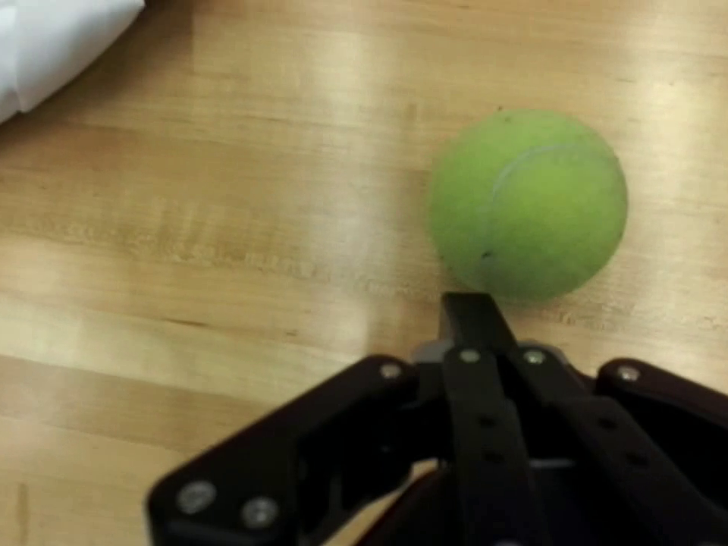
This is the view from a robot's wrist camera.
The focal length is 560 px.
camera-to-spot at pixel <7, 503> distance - 9.6 inches
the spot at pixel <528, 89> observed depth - 8.6 inches
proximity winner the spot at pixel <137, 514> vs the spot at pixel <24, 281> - The spot at pixel <137, 514>
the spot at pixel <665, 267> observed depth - 8.3 inches
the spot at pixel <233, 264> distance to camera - 9.1 inches
